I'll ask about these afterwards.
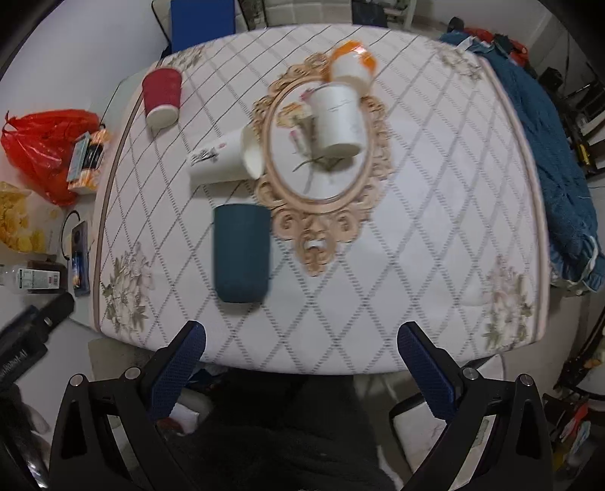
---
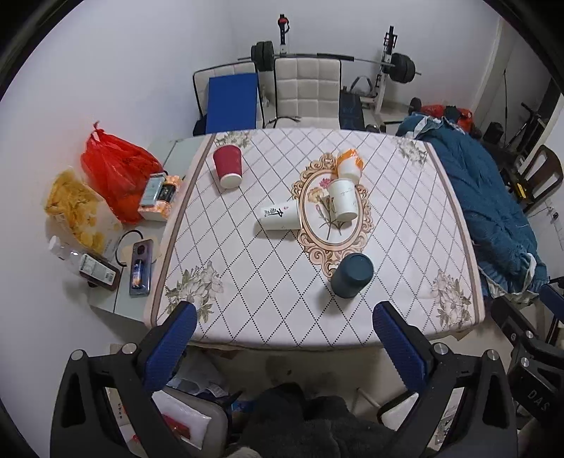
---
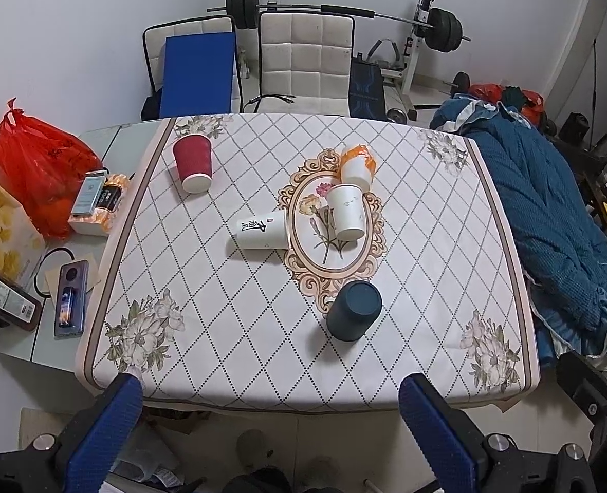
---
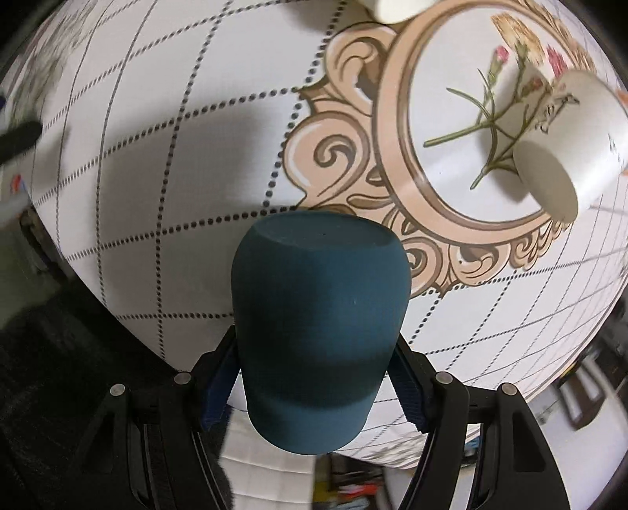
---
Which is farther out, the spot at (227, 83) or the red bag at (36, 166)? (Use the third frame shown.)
The spot at (227, 83) lies farther out.
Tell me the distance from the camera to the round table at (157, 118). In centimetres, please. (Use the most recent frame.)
9.4cm, roughly.
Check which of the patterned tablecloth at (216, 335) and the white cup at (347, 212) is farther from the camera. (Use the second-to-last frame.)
The more distant is the white cup.
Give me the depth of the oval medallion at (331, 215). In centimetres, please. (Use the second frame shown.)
The camera is 53.2cm from the oval medallion at (331, 215).
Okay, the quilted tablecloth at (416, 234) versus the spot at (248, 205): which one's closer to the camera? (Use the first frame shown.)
The spot at (248, 205) is closer.
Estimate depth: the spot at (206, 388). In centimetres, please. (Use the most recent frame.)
About 7.0cm from the camera.
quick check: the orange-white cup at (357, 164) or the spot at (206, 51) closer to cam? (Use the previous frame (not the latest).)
The orange-white cup at (357, 164) is nearer.
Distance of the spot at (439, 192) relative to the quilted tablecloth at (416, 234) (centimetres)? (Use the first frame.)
Somewhere around 7.7cm.
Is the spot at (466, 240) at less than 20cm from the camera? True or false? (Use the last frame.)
True.
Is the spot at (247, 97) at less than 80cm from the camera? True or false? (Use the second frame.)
False.
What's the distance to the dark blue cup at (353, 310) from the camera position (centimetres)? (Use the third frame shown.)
40.9cm from the camera.
